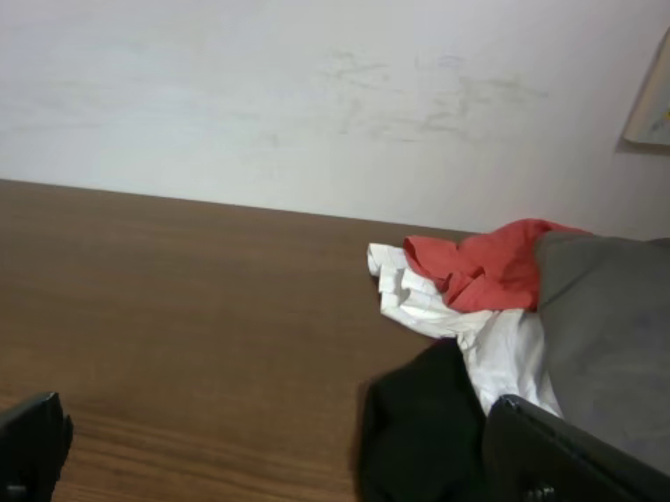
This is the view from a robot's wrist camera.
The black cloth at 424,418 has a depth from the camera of 290 millimeters.
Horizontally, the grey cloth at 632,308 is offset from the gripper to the right.
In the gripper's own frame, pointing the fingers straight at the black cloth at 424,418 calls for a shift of 94 millimeters to the right and 147 millimeters down.
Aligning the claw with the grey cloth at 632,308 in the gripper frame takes 291 millimeters to the right and 125 millimeters down.
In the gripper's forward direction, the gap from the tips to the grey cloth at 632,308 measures 245 millimeters.
